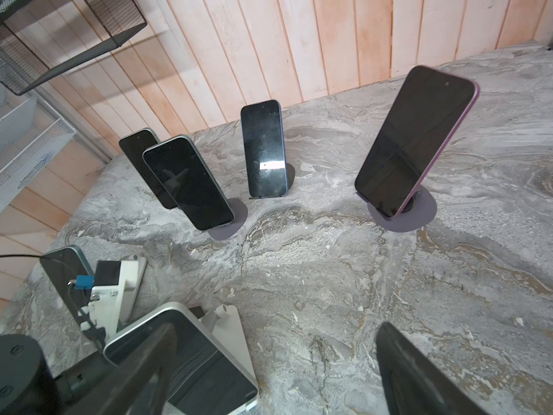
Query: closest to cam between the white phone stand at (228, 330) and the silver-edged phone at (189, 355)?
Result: the silver-edged phone
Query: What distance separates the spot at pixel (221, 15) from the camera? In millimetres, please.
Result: 477 mm
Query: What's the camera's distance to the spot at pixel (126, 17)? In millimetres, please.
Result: 499 mm
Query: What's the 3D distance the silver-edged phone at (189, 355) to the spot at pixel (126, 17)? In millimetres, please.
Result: 643 mm
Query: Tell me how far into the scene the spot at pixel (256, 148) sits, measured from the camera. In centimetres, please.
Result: 39.2 cm
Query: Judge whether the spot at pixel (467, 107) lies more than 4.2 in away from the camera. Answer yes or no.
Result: yes
